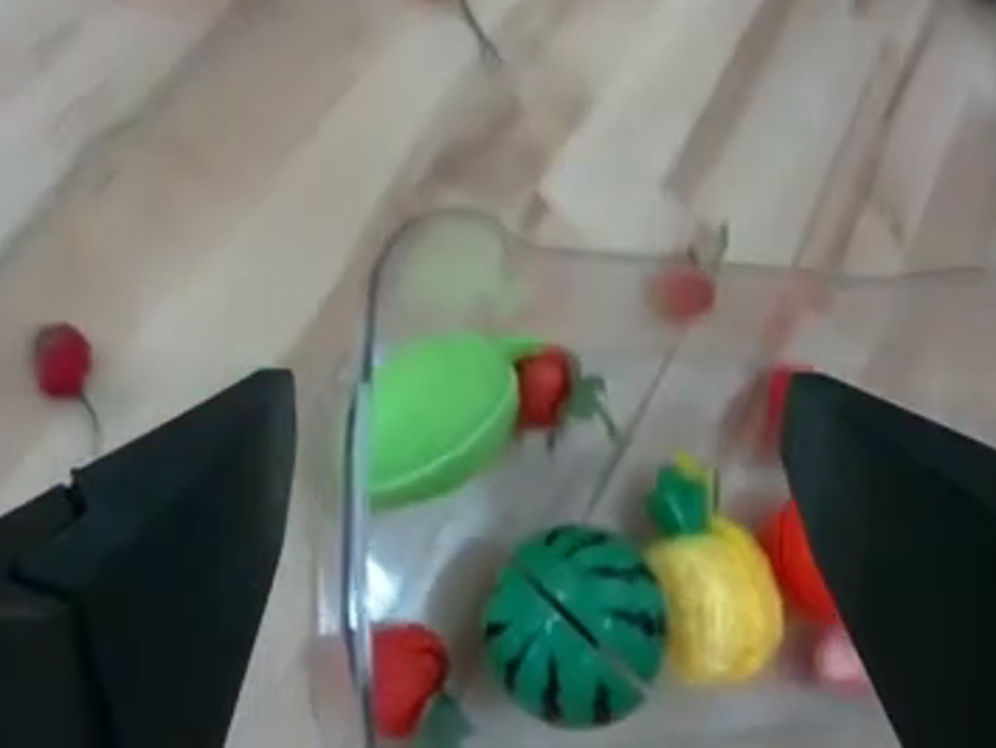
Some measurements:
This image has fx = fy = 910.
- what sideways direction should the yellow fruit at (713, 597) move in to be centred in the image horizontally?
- left
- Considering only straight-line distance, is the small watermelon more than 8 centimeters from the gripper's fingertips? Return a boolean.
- true
